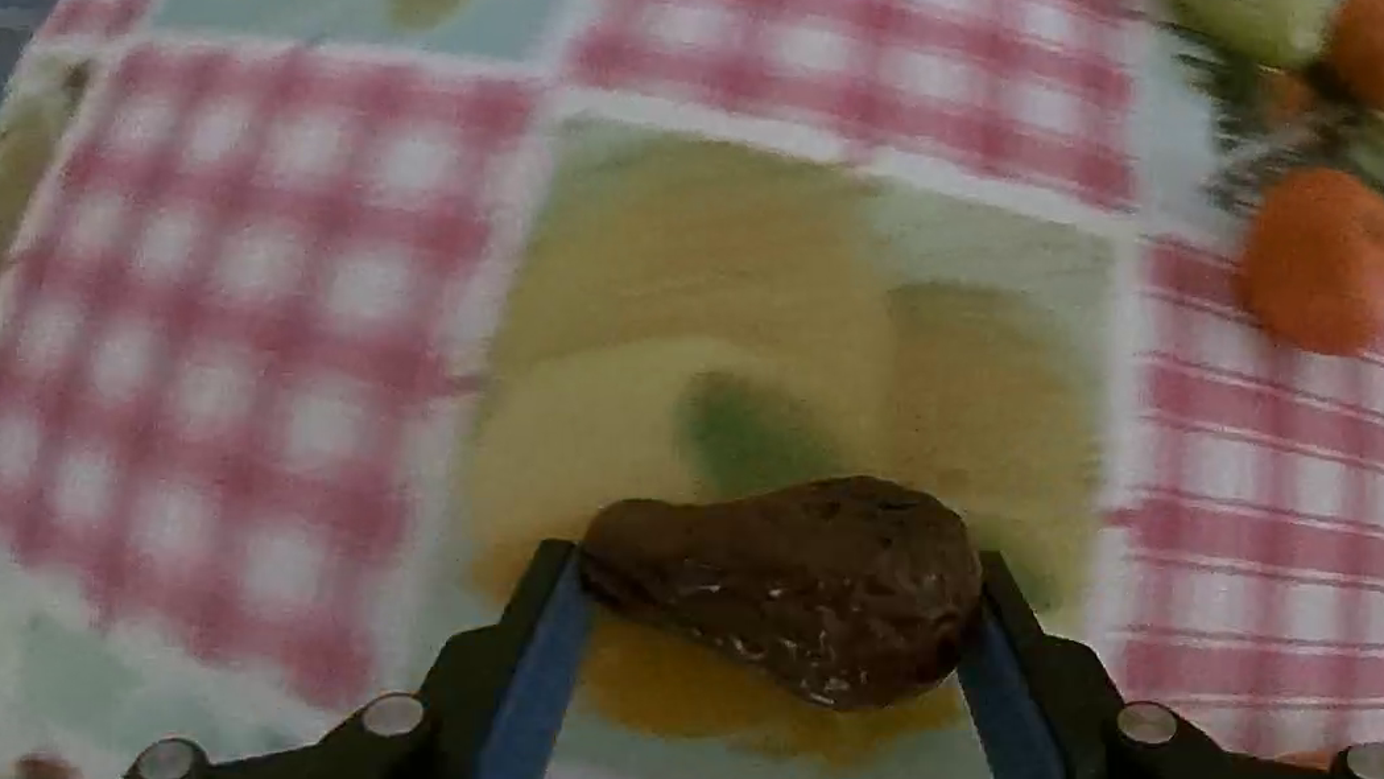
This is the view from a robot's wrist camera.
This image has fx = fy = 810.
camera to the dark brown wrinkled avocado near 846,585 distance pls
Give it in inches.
4.0 inches
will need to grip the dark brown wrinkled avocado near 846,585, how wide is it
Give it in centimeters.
2.8 centimeters
